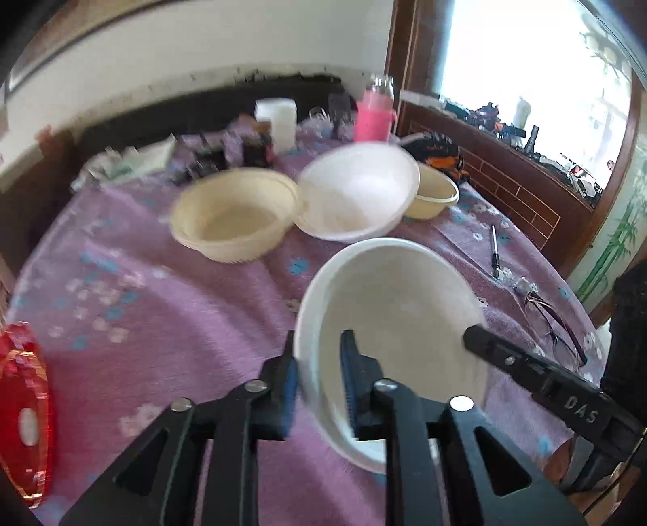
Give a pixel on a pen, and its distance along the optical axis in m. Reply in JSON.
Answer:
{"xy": [494, 251], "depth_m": 0.306}

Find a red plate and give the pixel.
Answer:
[22,417]

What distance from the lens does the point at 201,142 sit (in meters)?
0.368

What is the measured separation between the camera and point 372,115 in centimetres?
44.6

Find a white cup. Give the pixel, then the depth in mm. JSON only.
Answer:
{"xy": [279, 124], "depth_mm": 422}

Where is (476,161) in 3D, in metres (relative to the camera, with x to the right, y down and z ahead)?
(0.669, -0.484, 0.848)

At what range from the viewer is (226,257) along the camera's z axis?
229mm

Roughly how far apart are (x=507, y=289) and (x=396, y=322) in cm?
20.7

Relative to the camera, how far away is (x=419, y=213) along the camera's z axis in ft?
1.056

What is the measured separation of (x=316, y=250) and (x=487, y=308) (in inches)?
8.11

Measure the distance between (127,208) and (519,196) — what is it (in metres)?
1.178

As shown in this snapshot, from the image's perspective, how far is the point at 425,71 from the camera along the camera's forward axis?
3.403ft

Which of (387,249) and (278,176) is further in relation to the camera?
(278,176)

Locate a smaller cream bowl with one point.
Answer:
[433,196]

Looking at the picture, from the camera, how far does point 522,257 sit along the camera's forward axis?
30.3cm

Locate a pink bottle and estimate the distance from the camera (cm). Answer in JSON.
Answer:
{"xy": [374, 115], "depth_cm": 44.5}

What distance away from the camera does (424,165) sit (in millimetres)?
380

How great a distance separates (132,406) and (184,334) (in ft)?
0.269

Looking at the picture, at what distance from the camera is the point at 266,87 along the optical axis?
1.138 m

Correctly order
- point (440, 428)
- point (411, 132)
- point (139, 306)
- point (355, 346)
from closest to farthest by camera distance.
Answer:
point (440, 428) < point (355, 346) < point (139, 306) < point (411, 132)

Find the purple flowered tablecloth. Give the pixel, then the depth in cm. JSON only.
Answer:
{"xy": [182, 324], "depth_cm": 19.2}

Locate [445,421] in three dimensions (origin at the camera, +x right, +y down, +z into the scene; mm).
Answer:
(39, 47, 61)

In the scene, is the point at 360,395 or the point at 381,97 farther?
the point at 381,97
